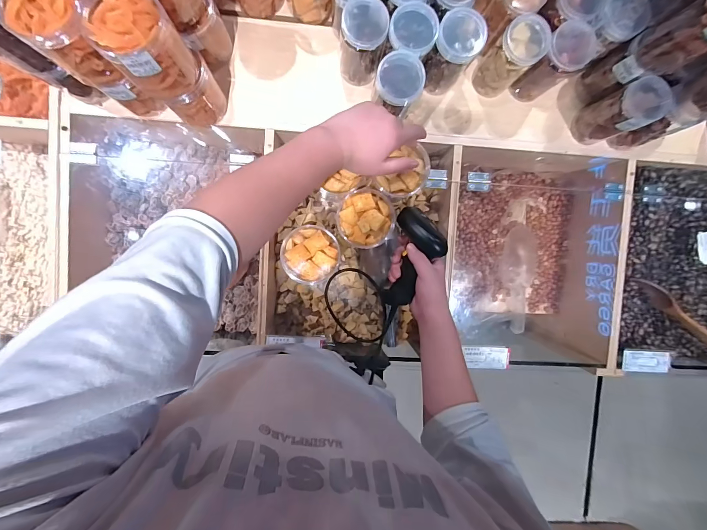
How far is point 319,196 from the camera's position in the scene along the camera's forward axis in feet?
2.093

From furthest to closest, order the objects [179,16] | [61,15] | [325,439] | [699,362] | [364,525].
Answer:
[699,362] > [179,16] > [61,15] > [325,439] > [364,525]

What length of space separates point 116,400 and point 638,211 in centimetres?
86.4

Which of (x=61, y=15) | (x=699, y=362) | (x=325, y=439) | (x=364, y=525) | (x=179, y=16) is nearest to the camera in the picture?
(x=364, y=525)

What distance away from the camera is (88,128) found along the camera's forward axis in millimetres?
554

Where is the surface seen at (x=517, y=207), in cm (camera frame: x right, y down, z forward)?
(37.2, -13.1, 75.9)

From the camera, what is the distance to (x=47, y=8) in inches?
13.91

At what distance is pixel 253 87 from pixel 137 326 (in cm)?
48.2

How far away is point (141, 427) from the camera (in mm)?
216

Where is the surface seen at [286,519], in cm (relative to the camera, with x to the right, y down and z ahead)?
(-4.2, 16.0, 21.4)

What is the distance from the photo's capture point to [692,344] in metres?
0.700

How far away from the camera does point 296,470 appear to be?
0.262 metres

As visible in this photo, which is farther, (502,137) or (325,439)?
(502,137)

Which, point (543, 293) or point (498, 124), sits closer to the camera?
point (498, 124)

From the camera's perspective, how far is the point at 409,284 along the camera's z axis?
0.535 meters

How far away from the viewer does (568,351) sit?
0.708 metres

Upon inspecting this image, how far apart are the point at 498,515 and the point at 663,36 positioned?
2.055ft

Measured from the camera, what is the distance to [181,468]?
0.225 m

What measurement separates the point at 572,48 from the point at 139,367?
2.093 feet

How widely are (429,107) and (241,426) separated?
1.815ft

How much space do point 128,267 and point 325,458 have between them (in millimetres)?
215

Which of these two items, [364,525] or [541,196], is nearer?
[364,525]

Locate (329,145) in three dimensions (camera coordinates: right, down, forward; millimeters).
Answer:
(-29, -143, 400)
